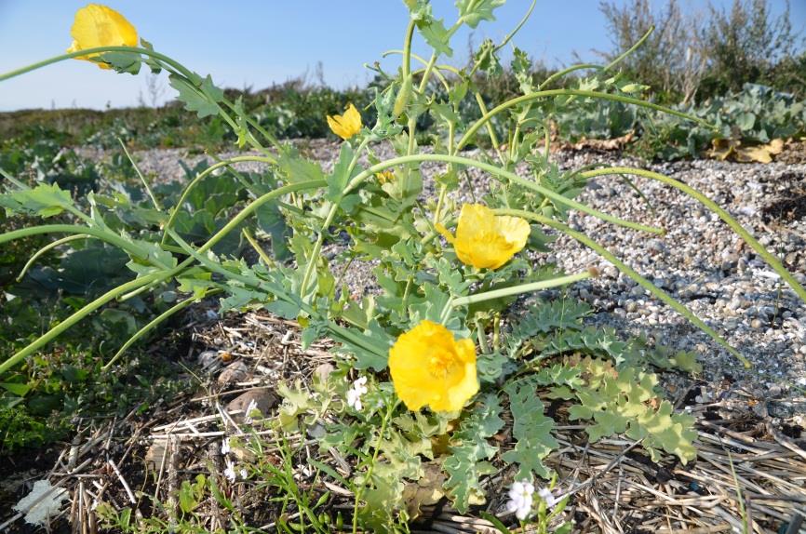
Operator: Depth reading at the small stone near (259, 400)?
Robot: about 0.822 metres
Operator: Which of the green leaf near (632, 411) and the long green stem near (495, 173) is the camera farther from?
Robot: the green leaf
Operator: Measure the width of the small stone near (259, 400) from the image.
Robot: about 0.032 metres
Operator: The yellow flower near (486, 236) — how long is it?
Robot: about 0.066 metres
Operator: What is the longest measurement of the small stone near (259, 400)?
Robot: about 0.055 metres
Operator: Would you mind estimating how wide the long green stem near (495, 173) is?
Robot: about 0.005 metres
